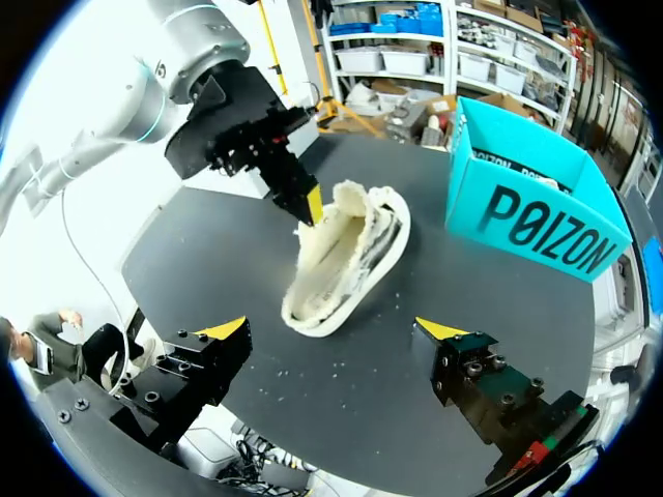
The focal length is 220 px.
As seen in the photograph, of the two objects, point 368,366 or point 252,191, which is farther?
point 252,191

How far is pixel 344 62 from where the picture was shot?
1.58 m

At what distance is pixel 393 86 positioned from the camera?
184.8cm

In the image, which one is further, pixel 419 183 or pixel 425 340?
pixel 419 183

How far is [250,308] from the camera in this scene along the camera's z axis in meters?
0.32

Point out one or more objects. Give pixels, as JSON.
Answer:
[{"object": "shoe", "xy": [347, 255]}]

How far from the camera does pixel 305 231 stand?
27.5cm

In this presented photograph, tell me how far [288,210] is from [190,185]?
1.881 feet

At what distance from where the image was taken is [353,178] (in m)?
0.46

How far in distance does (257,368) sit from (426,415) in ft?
0.78

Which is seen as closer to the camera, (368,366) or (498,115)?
(368,366)

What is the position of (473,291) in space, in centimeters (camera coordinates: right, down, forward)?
(21.4, 6.9, 27.4)

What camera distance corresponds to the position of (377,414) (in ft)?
0.68

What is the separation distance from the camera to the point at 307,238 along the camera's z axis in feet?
0.91

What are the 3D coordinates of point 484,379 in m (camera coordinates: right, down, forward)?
(0.051, 0.045, 0.049)

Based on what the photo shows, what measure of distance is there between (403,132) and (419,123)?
0.514 ft

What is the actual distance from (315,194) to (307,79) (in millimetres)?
2206

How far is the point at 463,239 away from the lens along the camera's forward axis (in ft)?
1.07
